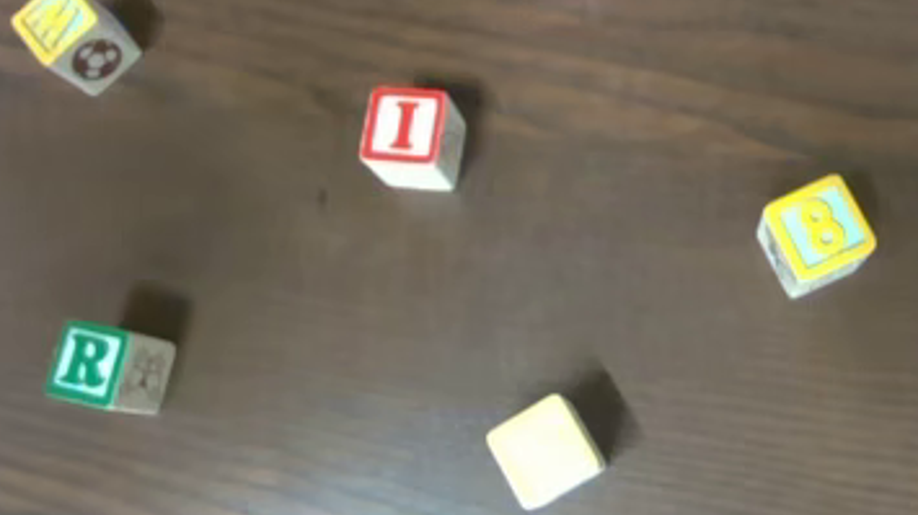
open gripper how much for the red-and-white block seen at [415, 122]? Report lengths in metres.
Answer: 0.037 m
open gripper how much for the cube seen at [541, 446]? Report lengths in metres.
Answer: 0.032 m
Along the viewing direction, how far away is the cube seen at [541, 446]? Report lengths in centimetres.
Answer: 28.7 cm
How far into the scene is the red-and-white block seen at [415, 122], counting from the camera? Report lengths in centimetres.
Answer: 31.4 cm
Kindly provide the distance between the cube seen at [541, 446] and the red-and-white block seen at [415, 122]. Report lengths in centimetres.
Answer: 13.0 cm
